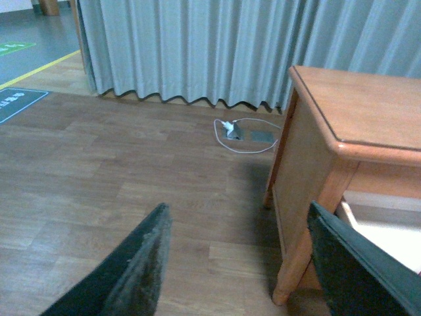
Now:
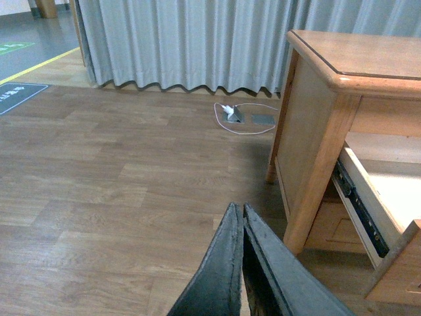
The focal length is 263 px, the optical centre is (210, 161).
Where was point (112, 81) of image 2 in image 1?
[112, 90]
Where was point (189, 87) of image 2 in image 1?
[189, 100]
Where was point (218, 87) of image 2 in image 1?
[218, 100]
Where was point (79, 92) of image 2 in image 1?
[79, 101]
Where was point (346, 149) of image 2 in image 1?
[343, 204]
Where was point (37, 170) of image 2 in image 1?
[34, 187]
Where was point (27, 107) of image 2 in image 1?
[27, 116]
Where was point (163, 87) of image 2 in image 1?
[163, 98]
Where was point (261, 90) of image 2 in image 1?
[262, 104]
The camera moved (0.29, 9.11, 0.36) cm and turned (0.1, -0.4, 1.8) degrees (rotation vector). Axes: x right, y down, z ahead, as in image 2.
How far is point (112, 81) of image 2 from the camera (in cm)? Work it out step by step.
Match in image 1: (112, 90)
Lens distortion: small
Corrected for the turn = (112, 90) rotated by (-0.1, 0.4, -1.8) degrees = (112, 94)
Disparity in y = 94 - 81 = 13 px
Pixels from centre = 94 - 161 = -67 px
Depth = (focal length × move down - pixels from centre × move ahead) / disparity = (263 × 9.11 - (-67) × 0.36) / 13 = (2395.93 - (-24.12)) / 13 = 2420.05 / 13 = 186.2 cm
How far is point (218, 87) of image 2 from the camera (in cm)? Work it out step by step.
Match in image 1: (218, 100)
Lens distortion: small
Corrected for the turn = (218, 100) rotated by (-0.1, 0.4, -1.8) degrees = (218, 100)
Disparity in y = 100 - 87 = 13 px
Pixels from centre = 100 - 161 = -61 px
Depth = (focal length × move down - pixels from centre × move ahead) / disparity = (263 × 9.11 - (-61) × 0.36) / 13 = (2395.93 - (-21.96)) / 13 = 2417.89 / 13 = 186.0 cm
